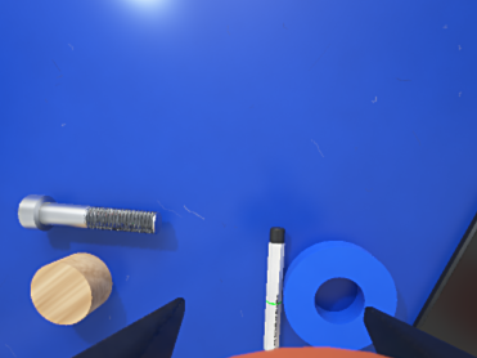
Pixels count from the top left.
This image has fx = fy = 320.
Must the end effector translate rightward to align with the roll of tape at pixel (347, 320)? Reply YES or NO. YES
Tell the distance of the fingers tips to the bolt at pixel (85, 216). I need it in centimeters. The gap from the gripper tips to the bolt at pixel (85, 216) is around 15.6 centimeters.
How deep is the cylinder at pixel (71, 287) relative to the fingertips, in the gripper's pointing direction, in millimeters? Ignoring sideways offset, the cylinder at pixel (71, 287) is ahead of the fingertips along the gripper's axis by 89 millimeters.
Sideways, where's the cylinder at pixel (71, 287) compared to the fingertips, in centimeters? To line the gripper up with the cylinder at pixel (71, 287), it needs to move 12.9 centimeters left.
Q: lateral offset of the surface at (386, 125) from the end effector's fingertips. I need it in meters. The side offset from the fingertips to the surface at (386, 125) works out to 0.077 meters right.
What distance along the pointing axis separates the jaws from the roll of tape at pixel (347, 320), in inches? The approach-axis offset between the TCP and the roll of tape at pixel (347, 320) is 3.4 inches.
